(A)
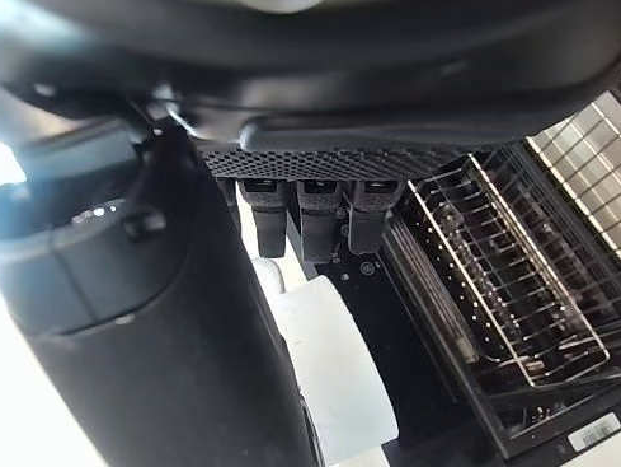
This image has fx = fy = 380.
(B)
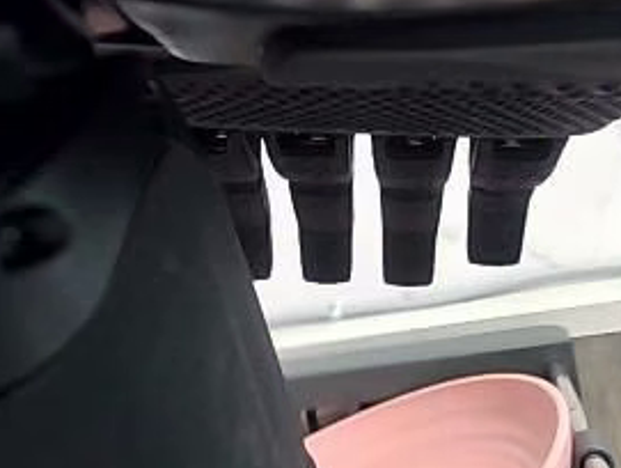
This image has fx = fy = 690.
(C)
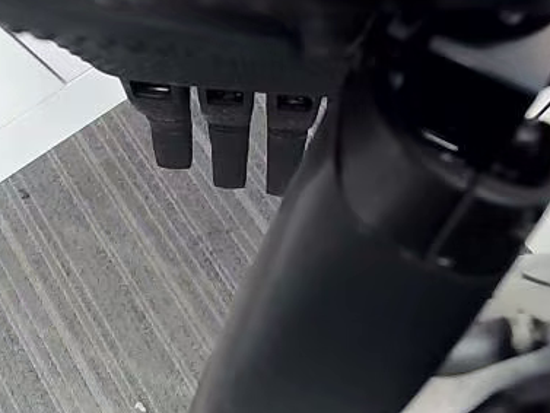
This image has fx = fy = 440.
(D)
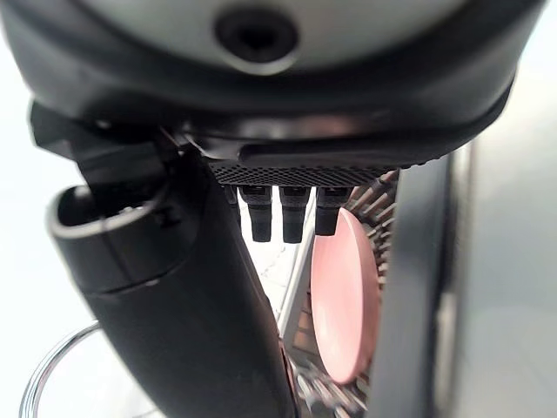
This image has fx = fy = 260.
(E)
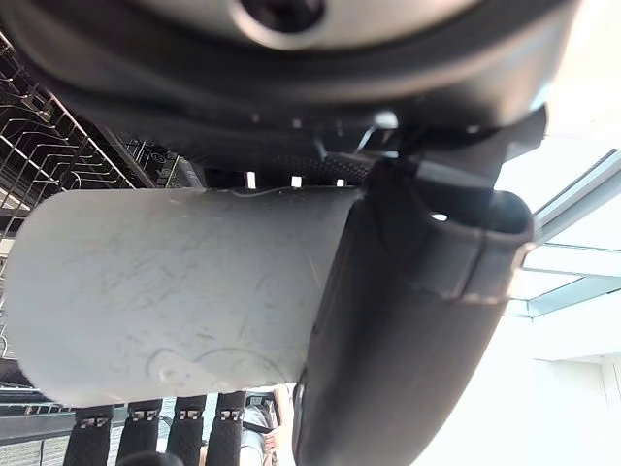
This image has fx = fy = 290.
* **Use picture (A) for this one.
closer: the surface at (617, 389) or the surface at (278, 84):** The surface at (278, 84)
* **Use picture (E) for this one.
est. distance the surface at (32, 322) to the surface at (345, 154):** 3.8 inches
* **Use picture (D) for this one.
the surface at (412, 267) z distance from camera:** 5.0 inches
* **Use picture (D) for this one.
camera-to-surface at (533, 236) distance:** 3.2 inches
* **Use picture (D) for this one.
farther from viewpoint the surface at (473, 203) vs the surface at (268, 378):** The surface at (473, 203)
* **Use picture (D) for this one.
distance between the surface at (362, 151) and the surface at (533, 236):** 2.7 inches
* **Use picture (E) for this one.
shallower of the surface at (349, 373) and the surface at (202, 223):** The surface at (349, 373)
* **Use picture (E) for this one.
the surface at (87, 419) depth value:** 5.2 inches
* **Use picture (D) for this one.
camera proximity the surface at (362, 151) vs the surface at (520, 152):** The surface at (362, 151)
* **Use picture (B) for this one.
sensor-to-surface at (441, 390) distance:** 12.0 inches
